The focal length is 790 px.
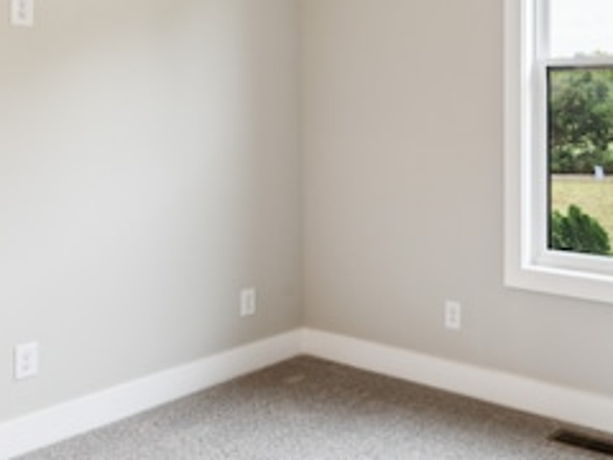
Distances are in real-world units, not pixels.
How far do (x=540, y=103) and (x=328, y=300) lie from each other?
148 cm

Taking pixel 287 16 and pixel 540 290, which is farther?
pixel 287 16

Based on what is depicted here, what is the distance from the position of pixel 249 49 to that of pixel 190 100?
411mm

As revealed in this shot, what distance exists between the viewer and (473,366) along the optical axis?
11.0 feet

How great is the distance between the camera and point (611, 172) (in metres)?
2.91

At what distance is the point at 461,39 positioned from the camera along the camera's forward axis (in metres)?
3.21

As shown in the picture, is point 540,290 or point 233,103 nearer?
point 540,290

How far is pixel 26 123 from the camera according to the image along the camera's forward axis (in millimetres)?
3006

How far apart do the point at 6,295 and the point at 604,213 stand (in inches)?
86.7

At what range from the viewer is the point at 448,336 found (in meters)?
3.45

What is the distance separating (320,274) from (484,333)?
0.96 meters

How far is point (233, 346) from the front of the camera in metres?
3.79

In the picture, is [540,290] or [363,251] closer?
[540,290]

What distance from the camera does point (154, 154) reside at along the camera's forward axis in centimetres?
339

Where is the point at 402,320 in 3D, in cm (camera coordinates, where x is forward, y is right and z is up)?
(363, 45, -40)

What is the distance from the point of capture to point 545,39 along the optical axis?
3.02 metres

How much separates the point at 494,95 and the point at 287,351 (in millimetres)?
1656

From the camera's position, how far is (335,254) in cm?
388

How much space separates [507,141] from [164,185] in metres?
1.43

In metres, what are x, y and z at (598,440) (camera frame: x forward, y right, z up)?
(2.86, 1.07, -0.76)

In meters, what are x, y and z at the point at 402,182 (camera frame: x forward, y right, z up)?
(3.54, 0.44, 0.22)
